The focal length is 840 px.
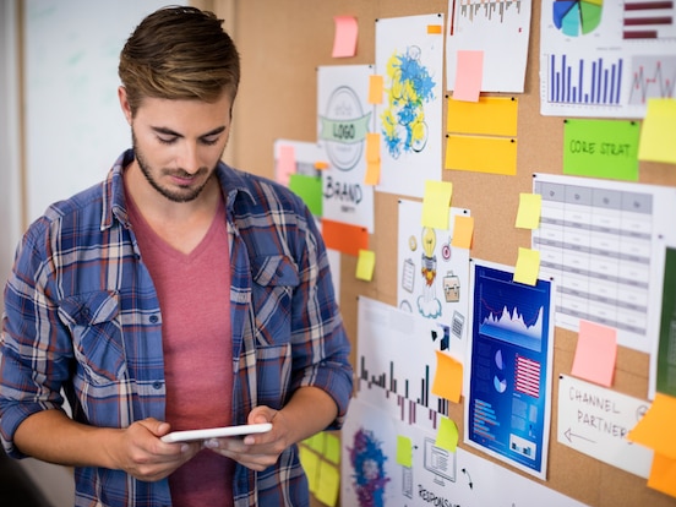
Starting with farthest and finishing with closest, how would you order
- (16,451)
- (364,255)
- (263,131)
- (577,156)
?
(263,131) > (364,255) > (16,451) > (577,156)

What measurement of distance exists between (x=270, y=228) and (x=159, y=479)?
0.56 m

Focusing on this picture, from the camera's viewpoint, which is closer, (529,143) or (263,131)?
(529,143)

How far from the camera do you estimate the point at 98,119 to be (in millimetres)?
3005

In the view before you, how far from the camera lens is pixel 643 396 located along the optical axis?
1.39m

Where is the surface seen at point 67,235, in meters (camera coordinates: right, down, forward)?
(-0.54, -0.04, 1.68)

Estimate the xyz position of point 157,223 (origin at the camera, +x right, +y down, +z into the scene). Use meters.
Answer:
(-0.37, -0.06, 1.75)

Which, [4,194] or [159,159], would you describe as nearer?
[159,159]

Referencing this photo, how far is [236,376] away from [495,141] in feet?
2.28

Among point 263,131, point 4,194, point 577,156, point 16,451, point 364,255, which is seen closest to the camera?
point 577,156

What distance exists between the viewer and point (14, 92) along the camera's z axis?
11.8 feet

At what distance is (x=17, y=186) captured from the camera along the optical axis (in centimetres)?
363

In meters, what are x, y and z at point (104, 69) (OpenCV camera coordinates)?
(-0.81, -0.64, 2.95)

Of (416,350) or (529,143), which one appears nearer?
(529,143)

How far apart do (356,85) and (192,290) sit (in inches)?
26.3

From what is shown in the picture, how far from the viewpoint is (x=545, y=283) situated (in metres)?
1.55

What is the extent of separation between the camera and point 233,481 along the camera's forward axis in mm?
1736

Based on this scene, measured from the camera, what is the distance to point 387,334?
202cm

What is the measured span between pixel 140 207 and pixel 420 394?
29.4 inches

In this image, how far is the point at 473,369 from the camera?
1.74 m

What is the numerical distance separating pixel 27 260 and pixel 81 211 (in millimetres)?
142

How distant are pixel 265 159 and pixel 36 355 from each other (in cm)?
101

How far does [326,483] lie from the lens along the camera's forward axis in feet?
7.60
